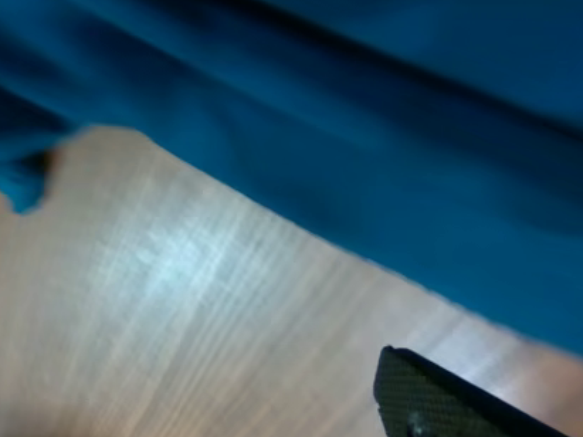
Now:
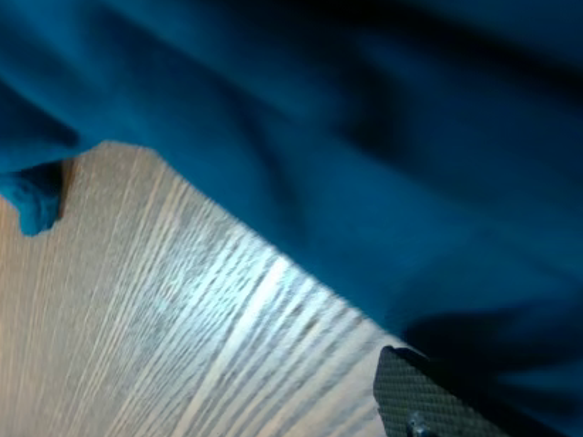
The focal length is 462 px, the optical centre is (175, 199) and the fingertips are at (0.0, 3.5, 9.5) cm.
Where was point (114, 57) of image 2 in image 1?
[98, 60]
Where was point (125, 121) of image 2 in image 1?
[112, 110]
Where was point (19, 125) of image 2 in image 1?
[13, 120]
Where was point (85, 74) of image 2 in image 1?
[75, 72]
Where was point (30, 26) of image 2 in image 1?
[16, 36]
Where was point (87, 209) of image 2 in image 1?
[72, 187]
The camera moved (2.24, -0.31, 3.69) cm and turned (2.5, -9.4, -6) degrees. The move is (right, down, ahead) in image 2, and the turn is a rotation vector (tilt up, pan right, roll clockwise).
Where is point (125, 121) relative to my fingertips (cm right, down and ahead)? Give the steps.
Match in image 1: (112, 110)
Lens distortion: small
With the camera's turn undone = (112, 110) rotated by (-2.5, 9.4, 6) degrees = (197, 129)
Disparity in x = 197 - 125 = 72 px
Pixels from centre = 197 - 175 = 22 px
Depth = (focal length * move right - pixels from centre * move ahead) / disparity = (462 * 2.24 - 22 * 3.69) / 72 = (1034.88 - 81.18) / 72 = 953.7 / 72 = 13.2 cm
Right of the camera = (x - centre x) * depth / focal length = (125 - 175) * 13.2 / 462 = -1.4 cm
Down from the camera = (y - centre y) * depth / focal length = (121 - 199) * 13.2 / 462 = -2.2 cm
Offset = (right, down, depth) - fingertips = (-1.4, -2.2, 13.2) - (0.0, 3.5, 9.5) = (-1.4, -5.7, 3.7) cm
If I closed now, would that point be between the fingertips? no
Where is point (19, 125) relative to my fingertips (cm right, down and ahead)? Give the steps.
Match in image 1: (13, 120)
Lens distortion: small
With the camera's turn undone = (13, 120) rotated by (-2.5, 9.4, 6) degrees = (102, 132)
Disparity in x = 102 - 19 = 83 px
Pixels from centre = 102 - 175 = -73 px
Depth = (focal length * move right - pixels from centre * move ahead) / disparity = (462 * 2.24 - (-73) * 3.69) / 83 = (1034.88 - (-269.37)) / 83 = 1304.25 / 83 = 15.7 cm
Right of the camera = (x - centre x) * depth / focal length = (19 - 175) * 15.7 / 462 = -5.3 cm
Down from the camera = (y - centre y) * depth / focal length = (125 - 199) * 15.7 / 462 = -2.5 cm
Offset = (right, down, depth) - fingertips = (-5.3, -2.5, 15.7) - (0.0, 3.5, 9.5) = (-5.3, -6.0, 6.2) cm
If I closed now, would that point be between the fingertips? no
